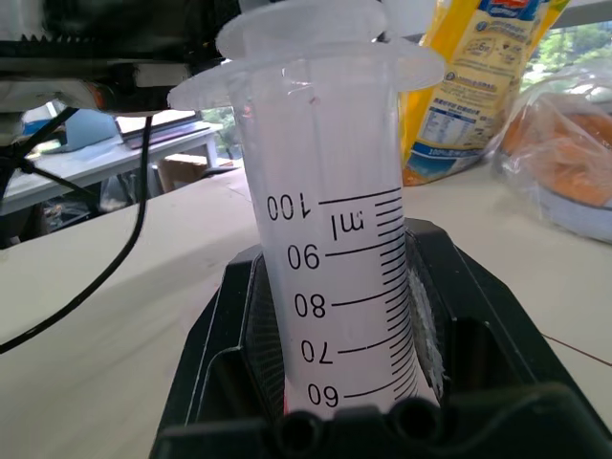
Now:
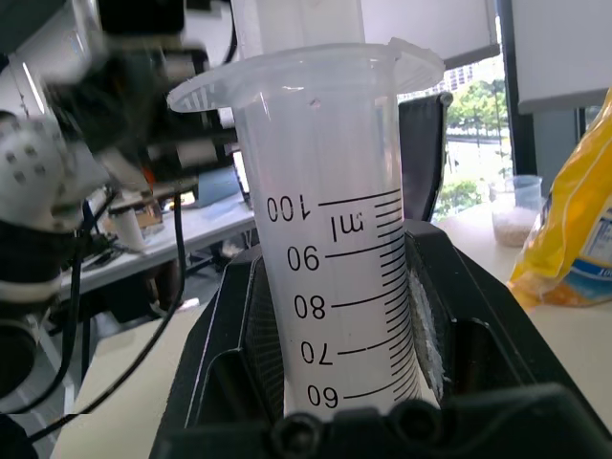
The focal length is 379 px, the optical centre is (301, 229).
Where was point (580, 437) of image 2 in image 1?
on the gripper
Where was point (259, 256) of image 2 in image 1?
on the gripper
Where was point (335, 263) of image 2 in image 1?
moved
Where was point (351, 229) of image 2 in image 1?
moved
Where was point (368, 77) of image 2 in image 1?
moved
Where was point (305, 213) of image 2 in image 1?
moved
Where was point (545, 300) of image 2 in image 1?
hidden
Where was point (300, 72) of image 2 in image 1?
moved
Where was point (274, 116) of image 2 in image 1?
moved
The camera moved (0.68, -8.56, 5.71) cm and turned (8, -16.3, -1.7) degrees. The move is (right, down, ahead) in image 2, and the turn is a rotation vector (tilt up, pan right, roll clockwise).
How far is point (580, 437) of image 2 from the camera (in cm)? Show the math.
Match in image 1: it moves with the camera, so can't triangulate
Estimated depth ~ 4.9 cm
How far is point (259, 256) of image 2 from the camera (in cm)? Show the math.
Match in image 1: it moves with the camera, so can't triangulate
Estimated depth ~ 8.6 cm
